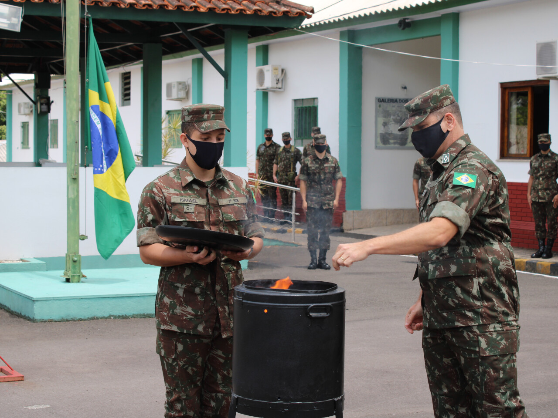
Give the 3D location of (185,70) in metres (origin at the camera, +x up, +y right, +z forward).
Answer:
(4.12, -2.78, 20.86)

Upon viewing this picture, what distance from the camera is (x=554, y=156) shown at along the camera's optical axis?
35.9ft

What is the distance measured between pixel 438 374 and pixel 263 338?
2.84 ft

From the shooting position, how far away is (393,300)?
8398 mm

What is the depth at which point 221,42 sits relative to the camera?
11969mm

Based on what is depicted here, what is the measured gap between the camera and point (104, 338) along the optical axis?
6500mm

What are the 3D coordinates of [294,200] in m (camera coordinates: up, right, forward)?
(0.17, 0.30, 13.41)

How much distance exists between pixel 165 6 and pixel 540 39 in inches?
251

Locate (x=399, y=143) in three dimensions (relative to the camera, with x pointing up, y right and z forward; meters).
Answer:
(1.51, 2.80, 16.27)

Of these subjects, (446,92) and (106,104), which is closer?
(446,92)

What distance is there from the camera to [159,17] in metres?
9.73

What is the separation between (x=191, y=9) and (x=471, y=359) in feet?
25.2

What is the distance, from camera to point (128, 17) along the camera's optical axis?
9.66m

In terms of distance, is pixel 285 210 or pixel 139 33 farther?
pixel 285 210

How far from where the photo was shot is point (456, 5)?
42.2ft

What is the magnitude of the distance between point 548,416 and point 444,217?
234 cm

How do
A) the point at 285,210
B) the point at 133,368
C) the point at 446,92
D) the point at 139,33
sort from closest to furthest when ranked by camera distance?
the point at 446,92
the point at 133,368
the point at 139,33
the point at 285,210

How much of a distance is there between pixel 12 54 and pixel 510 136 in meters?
9.46

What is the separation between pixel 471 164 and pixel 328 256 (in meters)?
9.14

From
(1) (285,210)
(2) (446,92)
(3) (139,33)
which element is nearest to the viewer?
(2) (446,92)

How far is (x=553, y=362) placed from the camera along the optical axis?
576cm

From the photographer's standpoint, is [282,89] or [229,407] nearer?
[229,407]

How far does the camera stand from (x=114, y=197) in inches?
316
